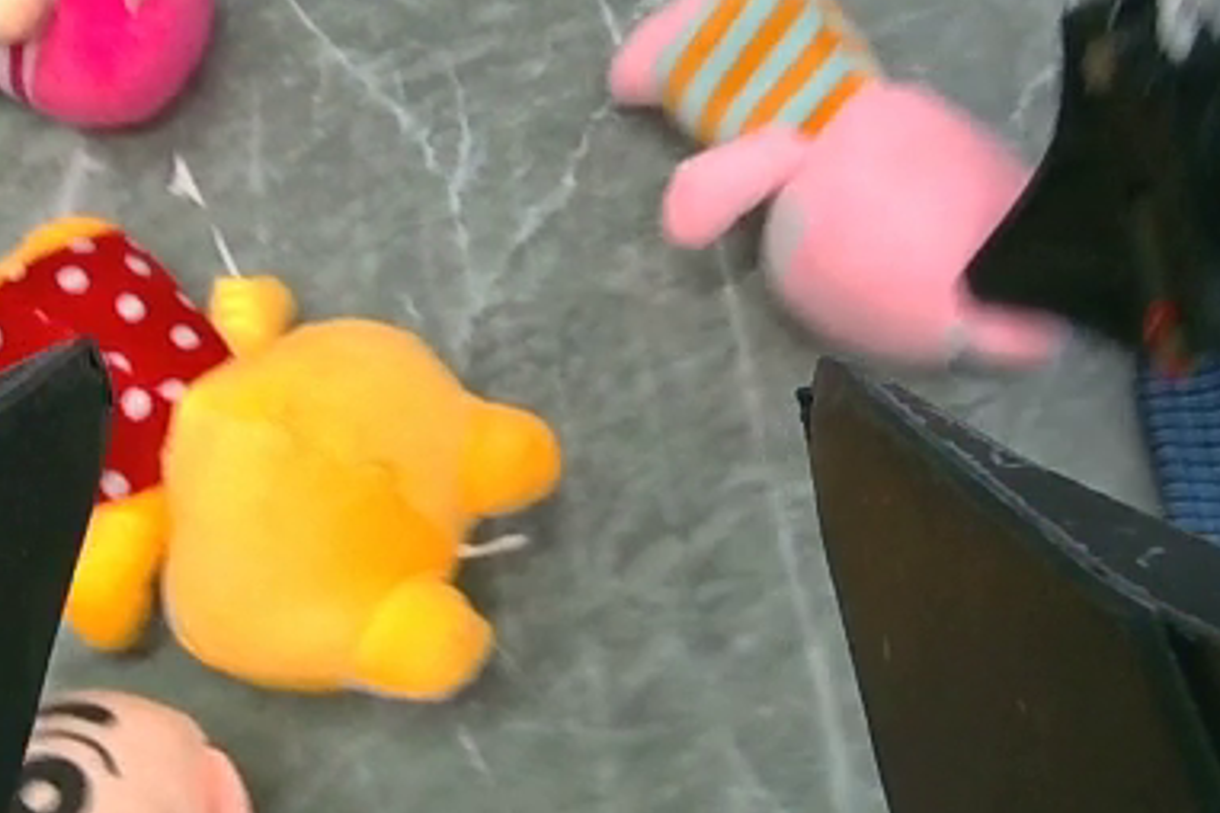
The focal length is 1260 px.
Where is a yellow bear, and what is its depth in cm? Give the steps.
Location: (334, 462)
Opposite edges: (282, 686), (407, 333)
Size in pixels = sqrt((407 - 282)^2 + (686 - 333)^2) = 374 px
Actual size ≈ 10.8 cm
Distance from the camera = focal length * actual size / size in pixels = 1260 * 10.8 / 374 = 36.4 cm
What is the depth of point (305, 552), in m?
0.342
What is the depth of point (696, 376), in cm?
47.9
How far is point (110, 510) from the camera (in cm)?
37.1
